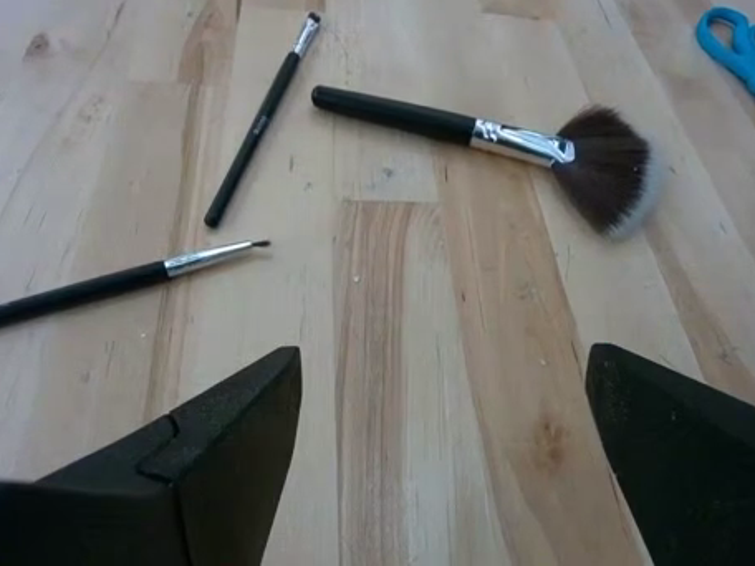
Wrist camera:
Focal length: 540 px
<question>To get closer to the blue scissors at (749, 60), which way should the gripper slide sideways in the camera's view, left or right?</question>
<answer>right</answer>
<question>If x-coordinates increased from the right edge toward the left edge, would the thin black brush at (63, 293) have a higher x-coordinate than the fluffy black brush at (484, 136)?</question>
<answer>yes</answer>
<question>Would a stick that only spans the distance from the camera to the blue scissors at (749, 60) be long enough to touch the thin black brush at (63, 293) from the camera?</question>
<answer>yes</answer>
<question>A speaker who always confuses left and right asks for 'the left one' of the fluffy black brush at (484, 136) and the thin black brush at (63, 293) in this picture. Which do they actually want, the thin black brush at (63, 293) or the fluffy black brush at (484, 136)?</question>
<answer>the fluffy black brush</answer>
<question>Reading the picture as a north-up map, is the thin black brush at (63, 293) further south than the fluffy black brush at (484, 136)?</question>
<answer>yes</answer>
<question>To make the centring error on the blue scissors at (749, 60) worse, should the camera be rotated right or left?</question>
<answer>left</answer>
